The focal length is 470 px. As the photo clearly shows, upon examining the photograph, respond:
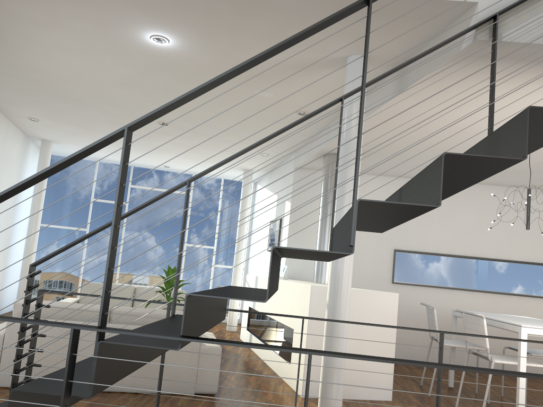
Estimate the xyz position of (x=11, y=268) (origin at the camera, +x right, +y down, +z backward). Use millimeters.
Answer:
(-3557, 727, -6429)

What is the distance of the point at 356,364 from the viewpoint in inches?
145

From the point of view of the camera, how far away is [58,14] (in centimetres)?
299

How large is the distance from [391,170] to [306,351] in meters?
4.36

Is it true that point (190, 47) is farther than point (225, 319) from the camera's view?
No

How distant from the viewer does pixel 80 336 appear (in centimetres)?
318

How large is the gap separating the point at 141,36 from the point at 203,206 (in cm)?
490

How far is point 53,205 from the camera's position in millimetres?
7404

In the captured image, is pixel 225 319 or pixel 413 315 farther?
pixel 225 319

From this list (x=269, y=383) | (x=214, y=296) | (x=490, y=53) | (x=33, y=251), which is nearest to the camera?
(x=214, y=296)

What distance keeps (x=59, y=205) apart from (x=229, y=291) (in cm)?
650

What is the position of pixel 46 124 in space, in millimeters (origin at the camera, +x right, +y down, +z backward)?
(-2701, -1102, -5655)

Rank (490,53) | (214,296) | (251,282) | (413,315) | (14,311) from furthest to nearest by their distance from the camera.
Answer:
1. (251,282)
2. (413,315)
3. (14,311)
4. (490,53)
5. (214,296)

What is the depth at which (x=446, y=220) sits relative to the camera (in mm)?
5620

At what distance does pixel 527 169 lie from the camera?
15.7 ft

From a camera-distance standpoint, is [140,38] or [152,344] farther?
[140,38]

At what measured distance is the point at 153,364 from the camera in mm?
3266

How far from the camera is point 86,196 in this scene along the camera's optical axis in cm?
753

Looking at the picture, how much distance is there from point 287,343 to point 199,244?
4062 mm

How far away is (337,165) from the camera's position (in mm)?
2319

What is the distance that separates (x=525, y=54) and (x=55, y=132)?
5387 mm

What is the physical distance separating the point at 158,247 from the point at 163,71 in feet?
14.6

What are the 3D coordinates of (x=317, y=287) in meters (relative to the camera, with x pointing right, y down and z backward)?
(0.36, 0.56, -3.66)
